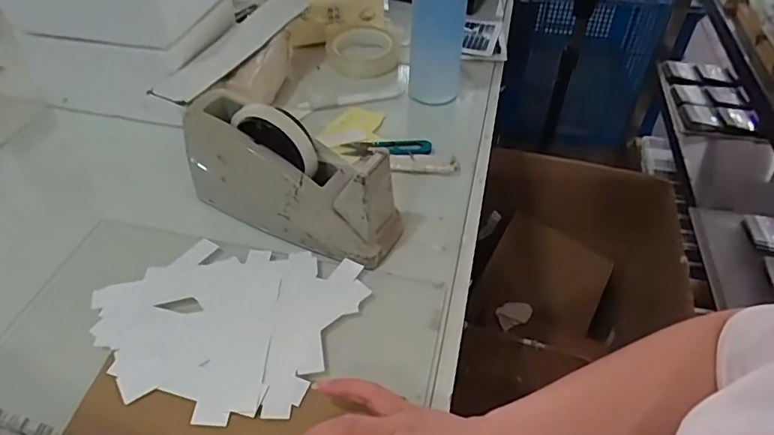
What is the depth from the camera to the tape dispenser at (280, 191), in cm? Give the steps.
Edges: (184, 138), (403, 224)
Actual size across the view ≈ 22.3 cm
Size in the image = √((403 − 184)² + (224 − 138)²) = 235 px
Focal length ≈ 540 px
Depth = focal length × actual size ÷ size in the image = 540 × 22.3 ÷ 235 = 51.2 cm
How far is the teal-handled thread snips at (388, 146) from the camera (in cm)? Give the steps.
Edges: (339, 147), (432, 146)
Actual size across the view ≈ 10.8 cm
Size in the image = √((432 − 339)² + (147 − 146)²) = 93 px
Depth = focal length × actual size ÷ size in the image = 540 × 10.8 ÷ 93 = 62.7 cm
